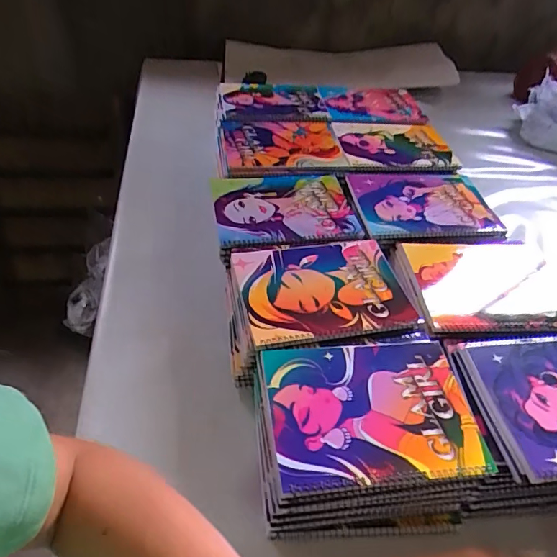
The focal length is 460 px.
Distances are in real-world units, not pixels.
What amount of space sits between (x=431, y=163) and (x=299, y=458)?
0.556 metres

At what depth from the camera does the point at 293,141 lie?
2.535ft

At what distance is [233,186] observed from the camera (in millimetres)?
680

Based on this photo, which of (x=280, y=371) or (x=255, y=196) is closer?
(x=280, y=371)

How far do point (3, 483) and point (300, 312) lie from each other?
0.340 metres

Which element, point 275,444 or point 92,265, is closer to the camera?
point 275,444

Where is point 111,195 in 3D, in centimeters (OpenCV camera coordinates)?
(-49.8, -24.8, 137.9)

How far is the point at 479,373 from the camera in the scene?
0.488 meters

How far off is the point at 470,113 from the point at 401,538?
1.185 metres

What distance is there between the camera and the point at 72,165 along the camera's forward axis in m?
1.331

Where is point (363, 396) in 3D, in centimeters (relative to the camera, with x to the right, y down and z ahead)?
(8.4, 11.7, 45.8)

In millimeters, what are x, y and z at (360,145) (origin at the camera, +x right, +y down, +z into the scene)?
(140, -229, 792)

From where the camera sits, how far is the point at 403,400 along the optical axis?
0.457m

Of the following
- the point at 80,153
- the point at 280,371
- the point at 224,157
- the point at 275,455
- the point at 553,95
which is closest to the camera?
the point at 275,455

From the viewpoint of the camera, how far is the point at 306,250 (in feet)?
1.960

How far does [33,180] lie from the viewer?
1338 millimetres

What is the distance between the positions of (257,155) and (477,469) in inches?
21.07

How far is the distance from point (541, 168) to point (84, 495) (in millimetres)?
1025

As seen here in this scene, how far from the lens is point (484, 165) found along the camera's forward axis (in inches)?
38.04

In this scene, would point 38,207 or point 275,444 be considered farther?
point 38,207

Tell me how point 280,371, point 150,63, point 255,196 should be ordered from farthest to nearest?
point 150,63 > point 255,196 > point 280,371

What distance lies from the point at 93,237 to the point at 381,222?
992mm

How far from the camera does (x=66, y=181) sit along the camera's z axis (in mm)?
1332
